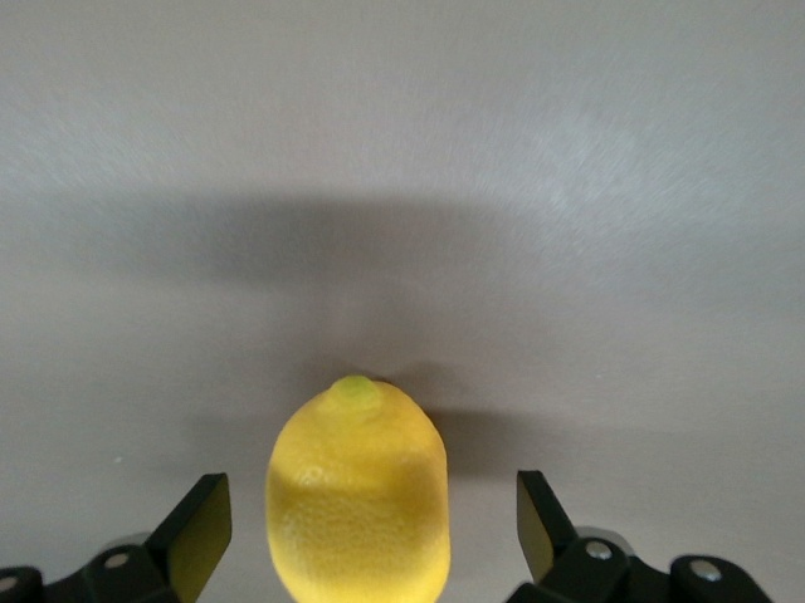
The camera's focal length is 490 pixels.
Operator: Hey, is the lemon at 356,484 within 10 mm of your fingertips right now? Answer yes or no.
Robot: No
